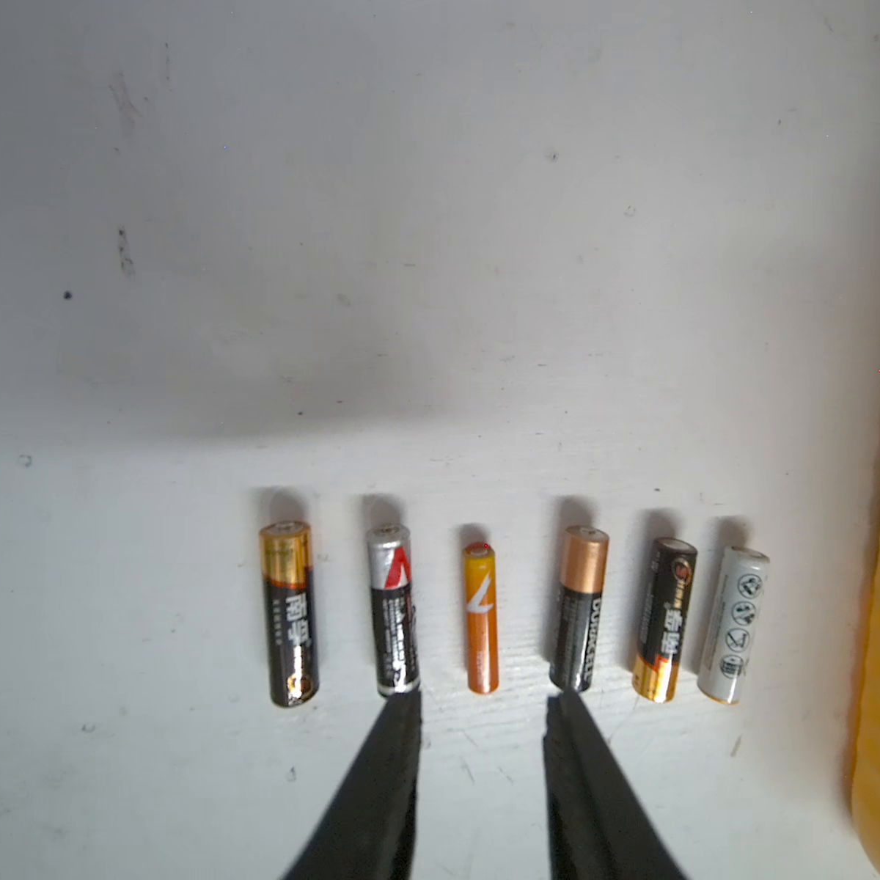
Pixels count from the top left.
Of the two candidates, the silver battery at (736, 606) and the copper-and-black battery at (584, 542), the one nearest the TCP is the copper-and-black battery.
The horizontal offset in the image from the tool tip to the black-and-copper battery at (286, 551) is six centimetres left.
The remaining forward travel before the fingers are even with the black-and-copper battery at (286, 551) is five centimetres.
